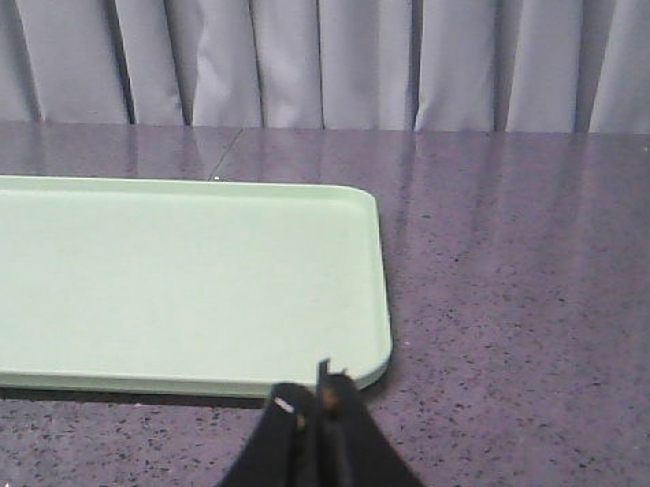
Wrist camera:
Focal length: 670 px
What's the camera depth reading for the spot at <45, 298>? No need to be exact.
36cm.
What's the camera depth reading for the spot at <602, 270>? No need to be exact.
41cm.
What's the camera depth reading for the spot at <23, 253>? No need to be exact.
41cm.
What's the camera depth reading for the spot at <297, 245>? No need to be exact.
43cm.
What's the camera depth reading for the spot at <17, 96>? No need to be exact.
75cm.
